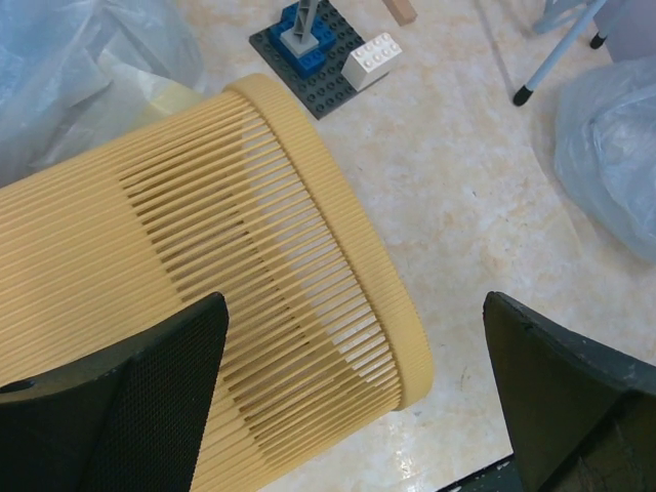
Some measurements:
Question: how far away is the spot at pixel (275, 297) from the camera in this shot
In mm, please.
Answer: 222 mm.

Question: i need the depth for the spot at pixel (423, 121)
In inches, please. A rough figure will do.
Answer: 23 in.

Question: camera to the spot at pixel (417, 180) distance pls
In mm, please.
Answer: 546 mm.

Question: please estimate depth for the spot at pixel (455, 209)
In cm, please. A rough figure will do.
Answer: 55 cm.

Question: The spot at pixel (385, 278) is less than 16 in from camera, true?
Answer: Yes.

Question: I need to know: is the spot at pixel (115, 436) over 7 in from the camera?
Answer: No.

